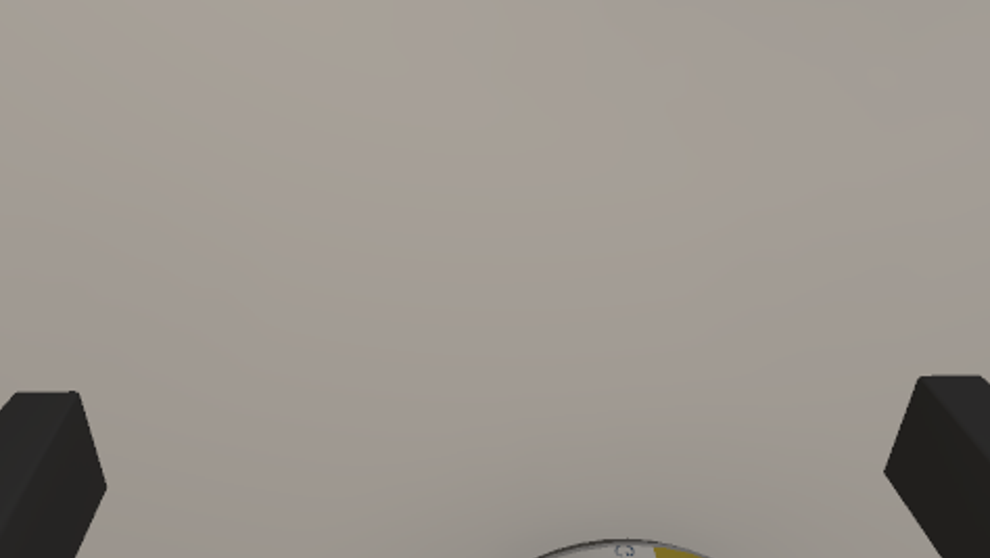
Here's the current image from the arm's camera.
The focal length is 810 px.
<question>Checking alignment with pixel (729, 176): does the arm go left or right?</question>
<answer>right</answer>
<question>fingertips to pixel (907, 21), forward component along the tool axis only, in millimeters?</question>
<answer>35</answer>
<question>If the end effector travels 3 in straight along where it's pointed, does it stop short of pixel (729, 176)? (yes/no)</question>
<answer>no</answer>
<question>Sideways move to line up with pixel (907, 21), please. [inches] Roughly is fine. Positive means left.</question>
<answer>-2</answer>
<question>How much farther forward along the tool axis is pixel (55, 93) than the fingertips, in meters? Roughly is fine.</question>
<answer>0.03</answer>
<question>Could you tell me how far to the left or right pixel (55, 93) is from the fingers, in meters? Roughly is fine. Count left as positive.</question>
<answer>0.06</answer>
